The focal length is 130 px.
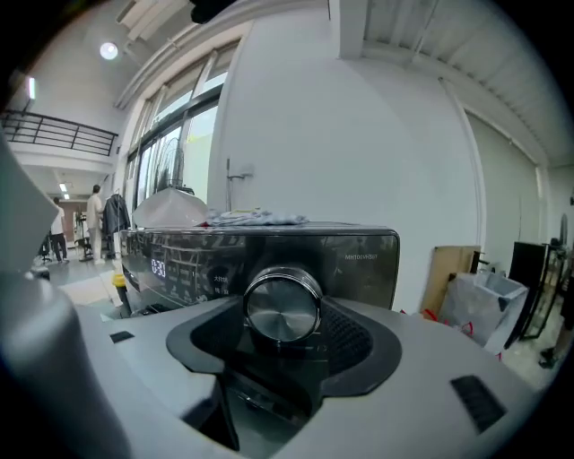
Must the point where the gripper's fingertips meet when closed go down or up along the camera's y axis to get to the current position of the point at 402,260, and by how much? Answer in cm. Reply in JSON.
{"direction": "down", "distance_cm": 15.1}

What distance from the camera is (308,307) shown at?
8.7 centimetres

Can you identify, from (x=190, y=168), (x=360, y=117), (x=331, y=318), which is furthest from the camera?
(x=190, y=168)

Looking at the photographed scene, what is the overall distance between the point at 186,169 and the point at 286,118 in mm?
1371

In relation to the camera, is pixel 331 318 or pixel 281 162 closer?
pixel 331 318

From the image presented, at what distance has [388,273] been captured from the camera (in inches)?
3.84

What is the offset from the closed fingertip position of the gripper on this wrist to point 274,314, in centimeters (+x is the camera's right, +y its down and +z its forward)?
(-0.1, 0.9, -1.7)

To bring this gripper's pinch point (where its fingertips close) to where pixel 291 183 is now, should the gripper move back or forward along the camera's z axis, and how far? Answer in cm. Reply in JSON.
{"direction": "forward", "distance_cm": 73.2}

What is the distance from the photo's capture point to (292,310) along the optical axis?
8.8 centimetres

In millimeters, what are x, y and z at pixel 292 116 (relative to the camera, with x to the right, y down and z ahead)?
(50, -795, 794)

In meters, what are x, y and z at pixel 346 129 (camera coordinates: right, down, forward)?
(0.397, -0.650, 0.727)

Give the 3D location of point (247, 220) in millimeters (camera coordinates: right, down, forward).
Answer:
(-72, -15, 255)

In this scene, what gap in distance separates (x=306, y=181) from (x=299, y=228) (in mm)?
769

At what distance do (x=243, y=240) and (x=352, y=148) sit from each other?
3.042 ft

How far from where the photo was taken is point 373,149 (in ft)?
2.30

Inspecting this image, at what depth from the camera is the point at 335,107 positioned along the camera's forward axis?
0.72 m

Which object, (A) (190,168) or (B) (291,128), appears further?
(A) (190,168)

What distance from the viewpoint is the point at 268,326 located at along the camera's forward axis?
9.0cm

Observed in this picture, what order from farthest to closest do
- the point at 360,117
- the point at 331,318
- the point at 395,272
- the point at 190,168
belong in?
1. the point at 190,168
2. the point at 360,117
3. the point at 395,272
4. the point at 331,318

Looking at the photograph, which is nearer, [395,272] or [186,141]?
[395,272]

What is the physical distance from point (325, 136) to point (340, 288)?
3.103 feet

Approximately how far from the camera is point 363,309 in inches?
2.59

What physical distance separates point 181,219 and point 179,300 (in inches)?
7.33

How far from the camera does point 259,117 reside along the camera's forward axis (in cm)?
84.7

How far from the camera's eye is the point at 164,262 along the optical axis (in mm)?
139

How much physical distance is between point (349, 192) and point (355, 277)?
78.3cm

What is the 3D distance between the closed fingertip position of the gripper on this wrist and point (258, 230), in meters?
0.06
